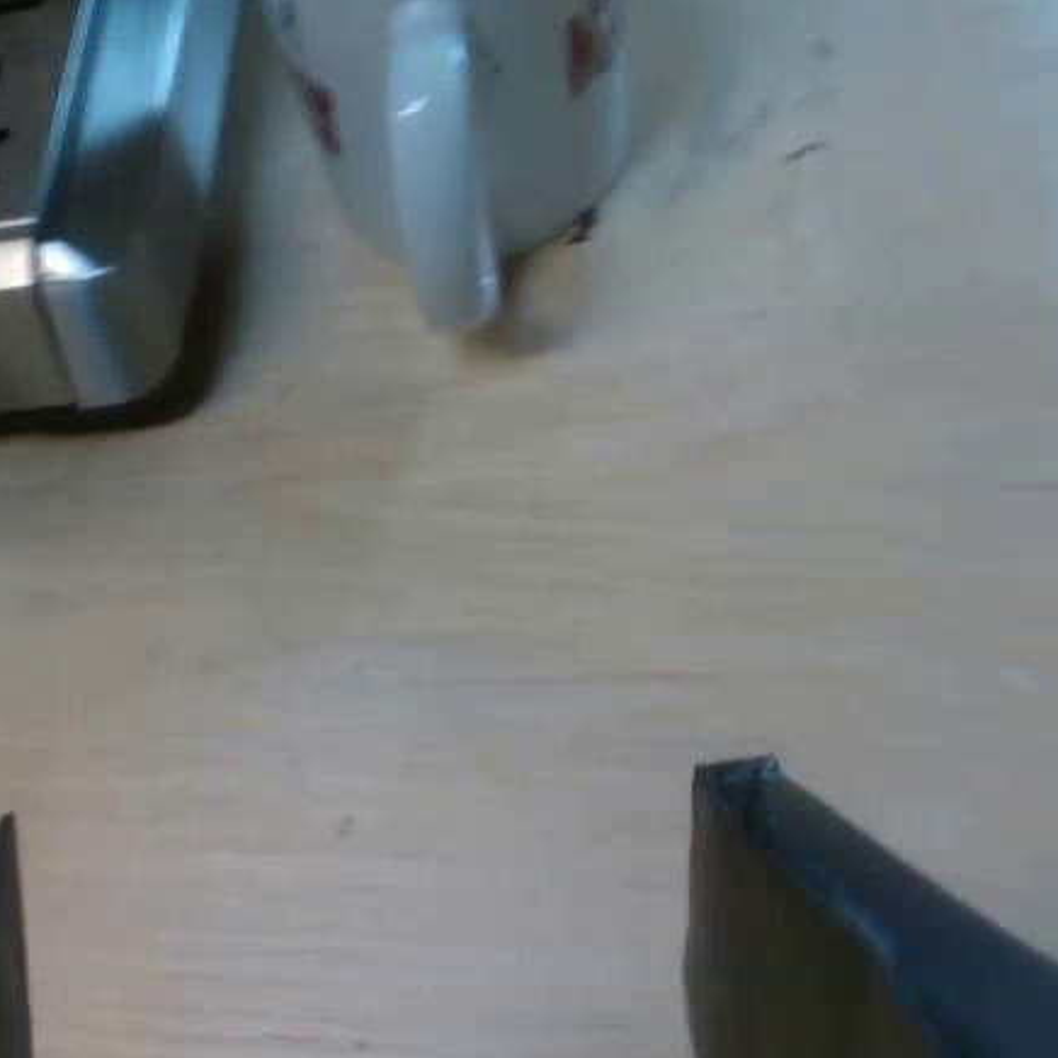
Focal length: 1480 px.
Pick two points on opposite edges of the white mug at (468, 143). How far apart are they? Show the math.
Real size ≈ 7.8 cm
Endpoints: (321, 143), (627, 143)
Size in pixels = 627 - 321 = 306 px
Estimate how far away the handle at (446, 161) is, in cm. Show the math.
Real size ≈ 1.8 cm
Endpoints: (393, 168), (477, 157)
Size in pixels = sqrt((477 - 393)^2 + (168 - 157)^2) = 85 px
Distance from the camera = focal length * real size / size in pixels = 1480 * 1.8 / 85 = 31.3 cm
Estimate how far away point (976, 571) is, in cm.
30.4
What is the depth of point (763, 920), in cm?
10.3
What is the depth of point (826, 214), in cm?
35.9
